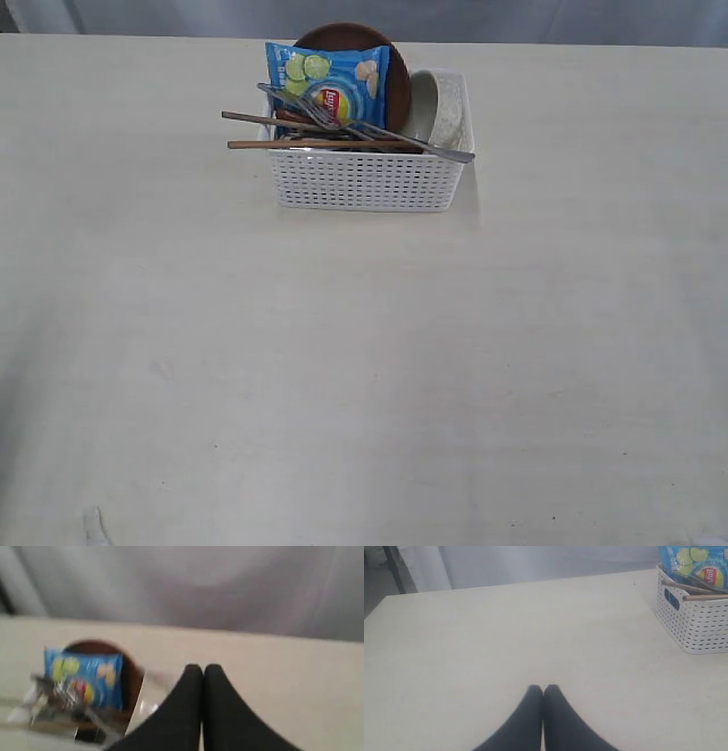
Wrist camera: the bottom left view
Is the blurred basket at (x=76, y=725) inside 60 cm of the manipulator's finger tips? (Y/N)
Y

